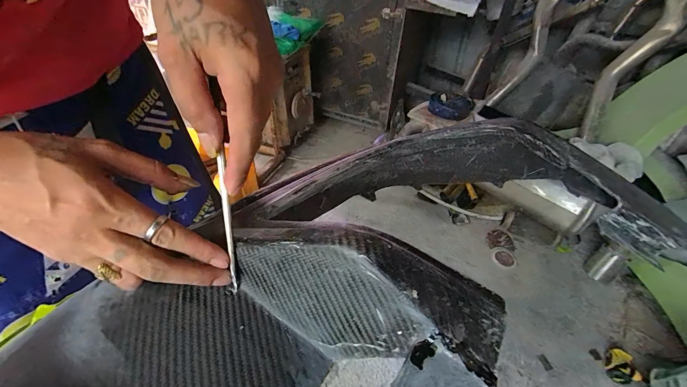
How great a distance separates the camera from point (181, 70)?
0.187 meters

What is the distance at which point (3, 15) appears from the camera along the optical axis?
19.3 centimetres

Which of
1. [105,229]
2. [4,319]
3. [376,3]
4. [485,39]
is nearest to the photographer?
[105,229]

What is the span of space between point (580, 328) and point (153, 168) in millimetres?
1353

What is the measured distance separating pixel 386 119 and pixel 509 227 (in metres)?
0.979

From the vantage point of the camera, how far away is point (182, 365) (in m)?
0.194

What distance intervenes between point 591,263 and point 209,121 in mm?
1583

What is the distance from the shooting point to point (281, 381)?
20.1 cm

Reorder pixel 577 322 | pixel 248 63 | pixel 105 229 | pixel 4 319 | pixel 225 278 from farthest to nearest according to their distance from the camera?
pixel 577 322 > pixel 4 319 > pixel 225 278 > pixel 105 229 > pixel 248 63

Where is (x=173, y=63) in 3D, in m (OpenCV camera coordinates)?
(-0.103, -0.079, 0.185)

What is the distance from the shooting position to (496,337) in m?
0.186

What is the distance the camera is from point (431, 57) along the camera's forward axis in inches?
97.93

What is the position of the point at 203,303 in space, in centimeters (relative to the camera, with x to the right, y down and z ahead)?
(-10.3, 8.1, 22.3)

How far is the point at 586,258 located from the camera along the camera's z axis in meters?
1.293

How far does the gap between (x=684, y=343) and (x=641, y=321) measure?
117 mm

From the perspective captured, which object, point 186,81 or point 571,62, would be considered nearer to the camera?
point 186,81

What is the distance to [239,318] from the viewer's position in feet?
0.728

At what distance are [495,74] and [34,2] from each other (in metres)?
2.242

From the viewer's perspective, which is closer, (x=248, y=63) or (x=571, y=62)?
(x=248, y=63)

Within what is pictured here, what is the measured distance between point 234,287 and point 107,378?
0.086 metres

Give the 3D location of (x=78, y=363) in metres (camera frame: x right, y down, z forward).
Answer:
(-0.157, 0.101, 0.181)

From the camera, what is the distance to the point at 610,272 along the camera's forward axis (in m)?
1.257

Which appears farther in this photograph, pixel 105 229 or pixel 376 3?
pixel 376 3
